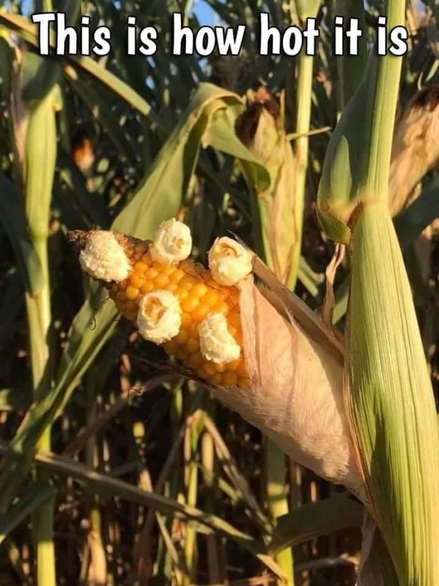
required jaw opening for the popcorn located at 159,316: 2 cm
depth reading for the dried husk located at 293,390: 46 cm
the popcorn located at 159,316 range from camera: 43 cm
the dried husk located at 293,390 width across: 5 cm
